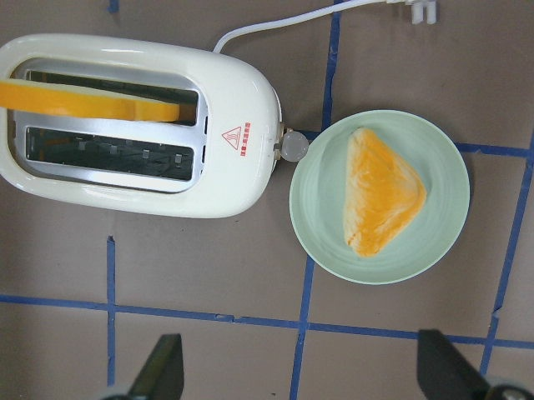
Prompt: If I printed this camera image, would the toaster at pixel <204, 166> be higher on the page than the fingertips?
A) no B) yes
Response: B

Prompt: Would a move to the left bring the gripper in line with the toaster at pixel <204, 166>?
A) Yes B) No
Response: A

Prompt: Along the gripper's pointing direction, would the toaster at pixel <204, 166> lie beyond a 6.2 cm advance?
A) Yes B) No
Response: A

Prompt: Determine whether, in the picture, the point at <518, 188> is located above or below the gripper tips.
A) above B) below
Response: A

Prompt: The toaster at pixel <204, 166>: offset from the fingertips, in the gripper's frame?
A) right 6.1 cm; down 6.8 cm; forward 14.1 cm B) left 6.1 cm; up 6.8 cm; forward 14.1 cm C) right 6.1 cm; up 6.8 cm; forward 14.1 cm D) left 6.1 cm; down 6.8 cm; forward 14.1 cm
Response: B

